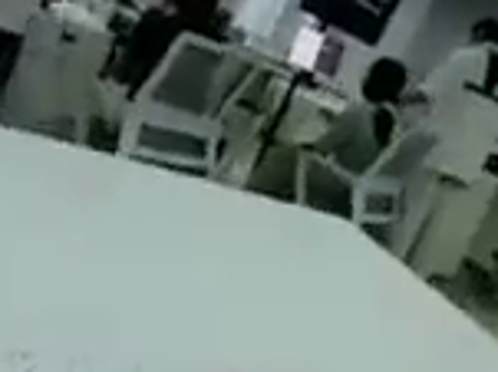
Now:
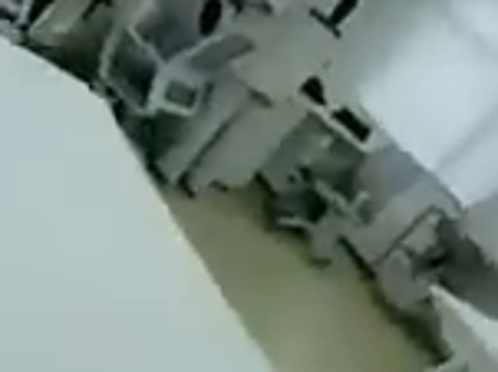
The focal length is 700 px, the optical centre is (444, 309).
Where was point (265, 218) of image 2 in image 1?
[485, 298]
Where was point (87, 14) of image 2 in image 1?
[263, 152]
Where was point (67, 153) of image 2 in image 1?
[358, 275]
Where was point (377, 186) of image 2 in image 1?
out of view
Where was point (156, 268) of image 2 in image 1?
[473, 353]
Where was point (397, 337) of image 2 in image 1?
out of view
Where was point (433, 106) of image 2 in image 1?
out of view
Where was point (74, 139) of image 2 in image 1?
[355, 263]
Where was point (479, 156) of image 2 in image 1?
out of view
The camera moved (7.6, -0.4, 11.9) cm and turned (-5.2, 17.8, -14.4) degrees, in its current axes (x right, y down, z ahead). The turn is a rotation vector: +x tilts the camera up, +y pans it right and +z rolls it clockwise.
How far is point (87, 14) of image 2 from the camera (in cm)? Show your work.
Same point in image 1: (263, 152)
Lens distortion: too large to triangulate
Depth ≈ 306.0 cm
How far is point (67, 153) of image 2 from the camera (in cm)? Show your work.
Same point in image 1: (358, 275)
Lens distortion: too large to triangulate
Depth ≈ 70.4 cm
